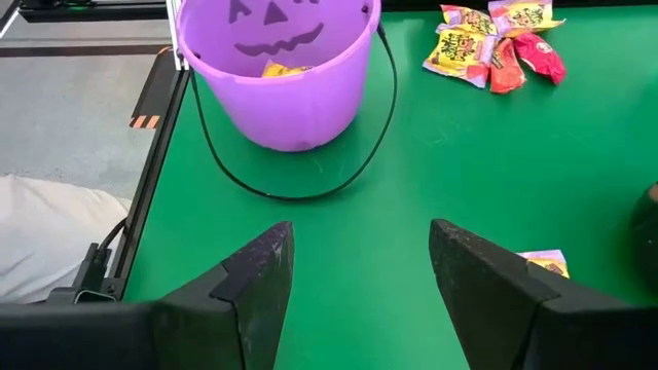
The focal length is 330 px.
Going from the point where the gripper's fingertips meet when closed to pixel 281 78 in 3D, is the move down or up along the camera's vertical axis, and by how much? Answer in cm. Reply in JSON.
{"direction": "up", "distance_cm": 9.4}

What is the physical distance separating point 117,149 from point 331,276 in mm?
1423

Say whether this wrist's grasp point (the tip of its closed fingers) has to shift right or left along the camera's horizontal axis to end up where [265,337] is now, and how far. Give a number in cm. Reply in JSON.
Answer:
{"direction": "left", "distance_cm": 2.5}

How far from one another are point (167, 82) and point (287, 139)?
1484 mm

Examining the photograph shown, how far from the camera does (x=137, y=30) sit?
5.747ft

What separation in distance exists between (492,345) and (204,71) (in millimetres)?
252

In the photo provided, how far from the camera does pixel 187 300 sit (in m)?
0.06

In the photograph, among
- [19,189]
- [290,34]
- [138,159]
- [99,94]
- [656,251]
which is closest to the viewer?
[656,251]

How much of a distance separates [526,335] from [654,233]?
1.001ft

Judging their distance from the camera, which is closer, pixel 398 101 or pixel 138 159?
pixel 398 101

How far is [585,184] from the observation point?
33.4 centimetres

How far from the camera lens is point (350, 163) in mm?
362

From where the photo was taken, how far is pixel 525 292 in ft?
0.20

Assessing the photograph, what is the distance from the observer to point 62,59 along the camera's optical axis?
1.68m

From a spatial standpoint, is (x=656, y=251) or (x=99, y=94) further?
(x=99, y=94)

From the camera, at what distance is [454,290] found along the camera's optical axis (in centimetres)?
8.9

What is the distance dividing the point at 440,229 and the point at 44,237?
63.0 centimetres

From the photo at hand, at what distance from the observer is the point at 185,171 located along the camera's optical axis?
14.58 inches

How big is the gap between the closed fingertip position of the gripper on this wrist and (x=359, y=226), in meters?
0.22

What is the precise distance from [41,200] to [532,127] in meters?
0.71

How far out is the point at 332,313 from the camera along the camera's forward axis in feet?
0.96

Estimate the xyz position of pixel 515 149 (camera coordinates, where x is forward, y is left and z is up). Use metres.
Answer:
(0.358, -0.203, 0.036)

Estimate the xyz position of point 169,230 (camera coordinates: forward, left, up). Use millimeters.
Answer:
(338, 161, -48)

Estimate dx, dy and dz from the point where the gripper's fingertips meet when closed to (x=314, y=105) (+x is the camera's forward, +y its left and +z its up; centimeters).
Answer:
(16.9, 2.2, 8.3)

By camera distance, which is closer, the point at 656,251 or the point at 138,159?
the point at 656,251

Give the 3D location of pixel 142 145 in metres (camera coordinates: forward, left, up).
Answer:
(1.396, 0.777, 0.158)

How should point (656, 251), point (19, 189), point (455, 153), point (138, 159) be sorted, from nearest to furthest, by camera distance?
point (656, 251) → point (455, 153) → point (19, 189) → point (138, 159)
